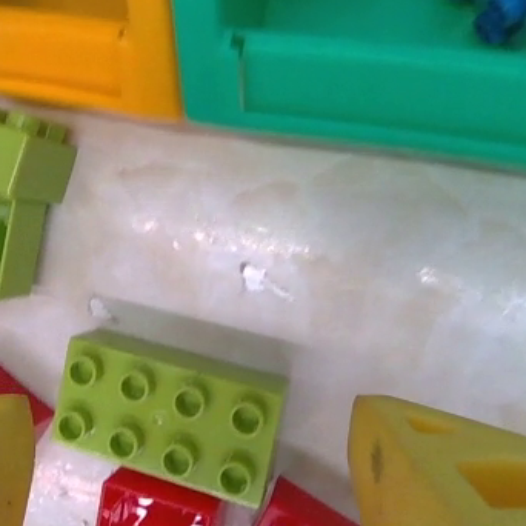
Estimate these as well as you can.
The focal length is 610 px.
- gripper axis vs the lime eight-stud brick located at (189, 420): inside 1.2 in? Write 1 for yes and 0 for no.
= 0
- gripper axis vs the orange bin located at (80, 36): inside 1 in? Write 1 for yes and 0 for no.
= 0
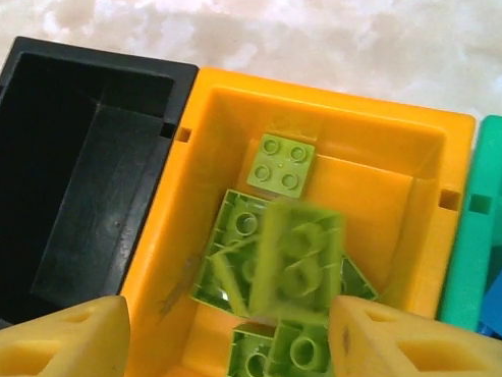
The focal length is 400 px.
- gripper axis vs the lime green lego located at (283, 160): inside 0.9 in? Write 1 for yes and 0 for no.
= 0
